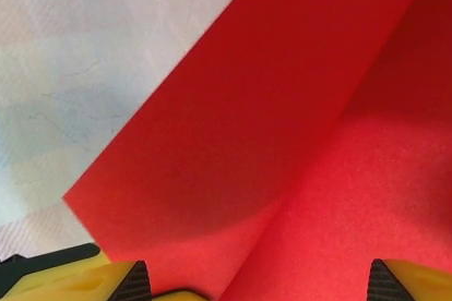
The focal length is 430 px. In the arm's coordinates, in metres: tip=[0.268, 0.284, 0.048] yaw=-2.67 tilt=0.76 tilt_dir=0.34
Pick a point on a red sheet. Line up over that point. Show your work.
Red sheet: at (377, 76)
Spot straight below the gripper: (347, 214)
Gap right in the picture ≈ 0.004 m
Gap up in the picture ≈ 0.039 m
Picture right, in the arm's axes = (cos(yaw), sin(yaw)) = (cos(-2.67), sin(-2.67)) = (-0.891, -0.454)
Picture up, in the arm's axes = (-sin(yaw), cos(yaw)) = (0.454, -0.891)
Move = gap right × picture right + gap up × picture up = 0.004 × (-0.891, -0.454) + 0.039 × (0.454, -0.891) = (0.014, -0.037) m
Target = tip + move = (0.268, 0.284) + (0.014, -0.037) = (0.282, 0.247) m
Length of the move = √(0.014² + (-0.037)²) = 0.040 m
Lined up before moving (within 0.02 m)? 0.040 ≥ 0.02, so no
